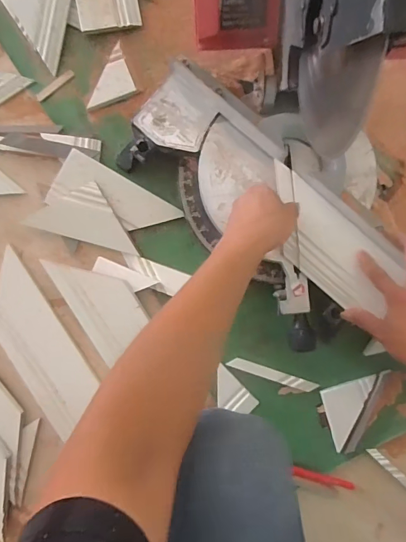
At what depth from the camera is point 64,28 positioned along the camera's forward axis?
65.9cm

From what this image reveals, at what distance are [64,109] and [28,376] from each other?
1.431 feet

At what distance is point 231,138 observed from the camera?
0.59m

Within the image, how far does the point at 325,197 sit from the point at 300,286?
0.423 feet

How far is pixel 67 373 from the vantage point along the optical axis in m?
0.65

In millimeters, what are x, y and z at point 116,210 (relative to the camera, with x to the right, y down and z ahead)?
(-136, -95, 640)

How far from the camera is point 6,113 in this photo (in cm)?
66.6

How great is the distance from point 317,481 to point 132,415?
19.23 inches

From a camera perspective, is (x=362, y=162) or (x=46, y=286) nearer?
(x=362, y=162)

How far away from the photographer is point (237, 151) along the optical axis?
58.9 cm

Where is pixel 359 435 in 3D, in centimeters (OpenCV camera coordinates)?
(24.8, 25.8, 65.4)

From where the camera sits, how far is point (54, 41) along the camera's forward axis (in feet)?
2.14

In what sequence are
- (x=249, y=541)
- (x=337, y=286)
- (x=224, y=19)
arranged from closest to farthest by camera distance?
1. (x=249, y=541)
2. (x=224, y=19)
3. (x=337, y=286)

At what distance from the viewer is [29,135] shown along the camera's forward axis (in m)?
0.65

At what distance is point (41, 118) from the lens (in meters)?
0.67

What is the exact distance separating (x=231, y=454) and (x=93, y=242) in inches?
15.85

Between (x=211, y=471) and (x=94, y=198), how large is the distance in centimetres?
43.4

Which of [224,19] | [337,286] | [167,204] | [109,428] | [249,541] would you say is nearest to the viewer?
[109,428]

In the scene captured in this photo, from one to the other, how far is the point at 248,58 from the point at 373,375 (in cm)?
55.9

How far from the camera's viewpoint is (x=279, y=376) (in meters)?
0.66

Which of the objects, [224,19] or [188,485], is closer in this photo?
[188,485]

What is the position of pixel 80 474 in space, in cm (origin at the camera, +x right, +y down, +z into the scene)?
(-7.6, 12.6, 25.7)

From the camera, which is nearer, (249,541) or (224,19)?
(249,541)
